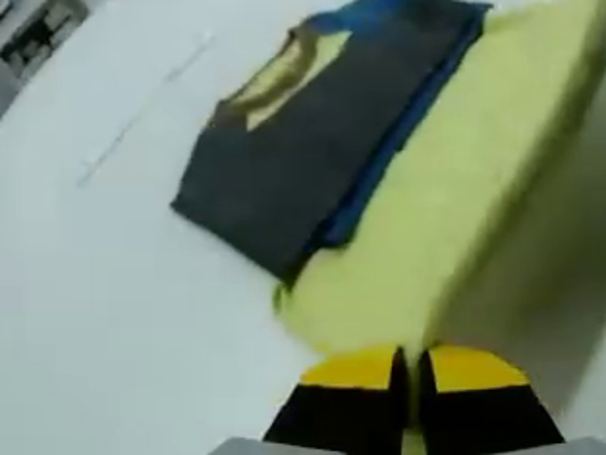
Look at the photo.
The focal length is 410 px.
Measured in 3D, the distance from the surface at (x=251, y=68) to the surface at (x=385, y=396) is 41.3 cm.
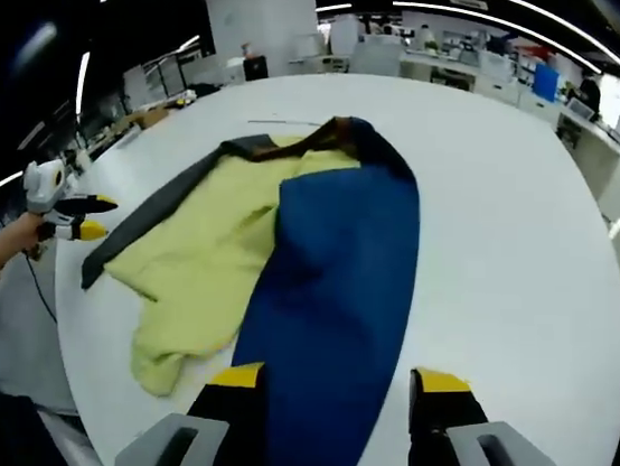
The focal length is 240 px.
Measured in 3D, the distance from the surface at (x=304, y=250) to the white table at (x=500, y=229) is 19.0 cm.
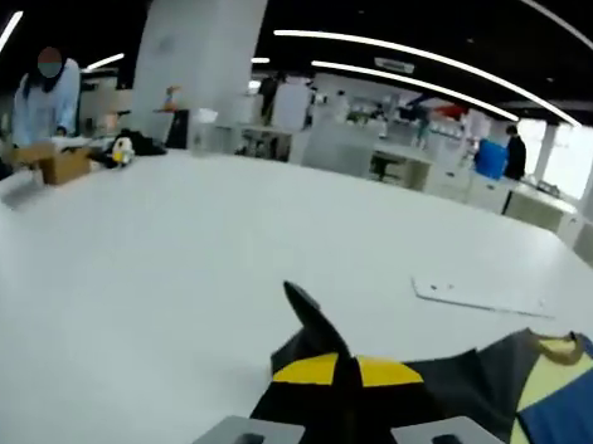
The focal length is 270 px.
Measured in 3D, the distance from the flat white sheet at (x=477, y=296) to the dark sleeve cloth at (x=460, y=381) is 18.6 cm.
